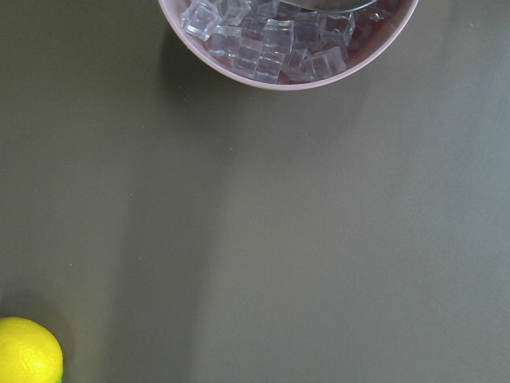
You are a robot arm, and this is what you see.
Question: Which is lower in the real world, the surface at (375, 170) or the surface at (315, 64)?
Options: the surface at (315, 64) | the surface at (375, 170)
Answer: the surface at (375, 170)

